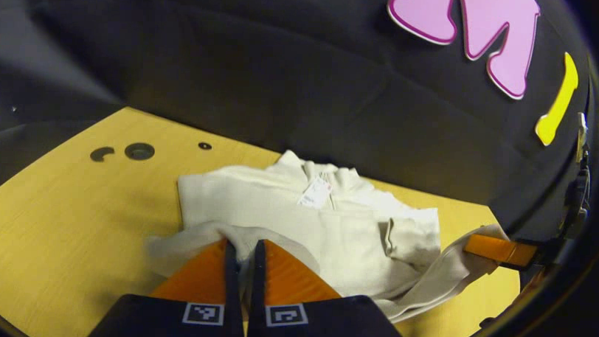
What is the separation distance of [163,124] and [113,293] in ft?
1.19

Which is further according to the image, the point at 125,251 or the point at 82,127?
the point at 82,127

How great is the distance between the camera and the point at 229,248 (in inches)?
4.98

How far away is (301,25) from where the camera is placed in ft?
0.82

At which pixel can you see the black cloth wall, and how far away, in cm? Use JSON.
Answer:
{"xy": [234, 60], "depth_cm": 29.4}

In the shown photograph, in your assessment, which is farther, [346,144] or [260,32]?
[346,144]

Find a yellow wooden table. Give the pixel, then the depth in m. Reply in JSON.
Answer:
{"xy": [73, 223], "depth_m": 0.183}

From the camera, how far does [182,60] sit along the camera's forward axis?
0.962 ft

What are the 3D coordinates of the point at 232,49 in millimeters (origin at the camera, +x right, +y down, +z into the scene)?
(-88, -189, 279)

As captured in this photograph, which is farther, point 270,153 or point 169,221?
point 270,153

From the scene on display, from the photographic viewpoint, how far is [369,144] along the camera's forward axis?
40.9 cm

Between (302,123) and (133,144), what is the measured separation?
29.6 cm

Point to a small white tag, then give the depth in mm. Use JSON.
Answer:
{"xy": [316, 190], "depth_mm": 371}

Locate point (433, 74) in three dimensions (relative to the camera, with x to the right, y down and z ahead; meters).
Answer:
(0.211, -0.145, 0.289)

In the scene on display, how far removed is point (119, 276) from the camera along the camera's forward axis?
17.1cm

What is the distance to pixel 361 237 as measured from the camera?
316 millimetres

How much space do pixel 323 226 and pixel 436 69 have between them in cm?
30.3

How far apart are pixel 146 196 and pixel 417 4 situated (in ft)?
1.54

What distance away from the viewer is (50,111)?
0.966ft

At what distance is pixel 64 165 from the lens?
23.5cm
